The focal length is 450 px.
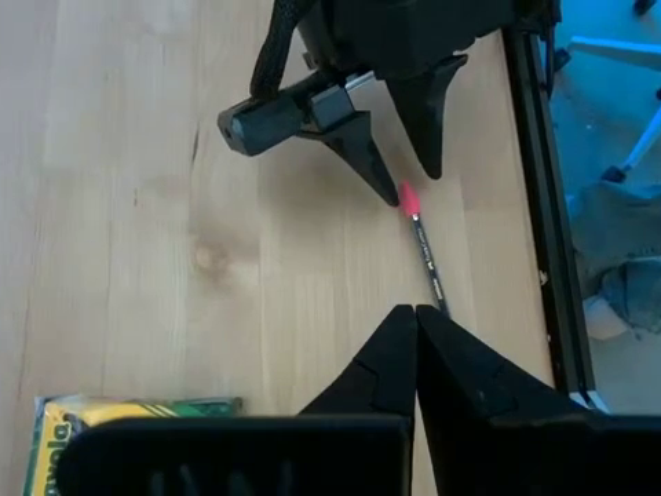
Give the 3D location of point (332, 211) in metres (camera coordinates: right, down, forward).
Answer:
(0.002, -0.025, 0.305)

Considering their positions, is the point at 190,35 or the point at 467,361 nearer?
the point at 467,361

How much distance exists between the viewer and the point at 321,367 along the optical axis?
0.281 m

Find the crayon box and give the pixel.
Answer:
[101, 412]

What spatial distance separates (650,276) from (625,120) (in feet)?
1.766

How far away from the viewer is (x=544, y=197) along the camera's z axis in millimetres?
308

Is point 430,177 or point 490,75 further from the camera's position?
point 490,75

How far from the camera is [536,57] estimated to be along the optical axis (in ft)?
1.096

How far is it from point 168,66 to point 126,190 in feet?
0.315

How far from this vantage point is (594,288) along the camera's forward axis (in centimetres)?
104.7

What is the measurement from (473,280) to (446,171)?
0.080 metres

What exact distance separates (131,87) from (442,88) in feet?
0.705

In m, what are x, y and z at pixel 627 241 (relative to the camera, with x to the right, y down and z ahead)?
(0.624, -0.013, 0.882)

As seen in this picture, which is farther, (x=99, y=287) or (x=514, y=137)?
(x=514, y=137)

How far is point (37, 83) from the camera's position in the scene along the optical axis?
0.322 m

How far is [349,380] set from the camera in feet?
0.223

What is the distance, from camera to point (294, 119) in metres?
0.229

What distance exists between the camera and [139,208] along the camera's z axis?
303 millimetres
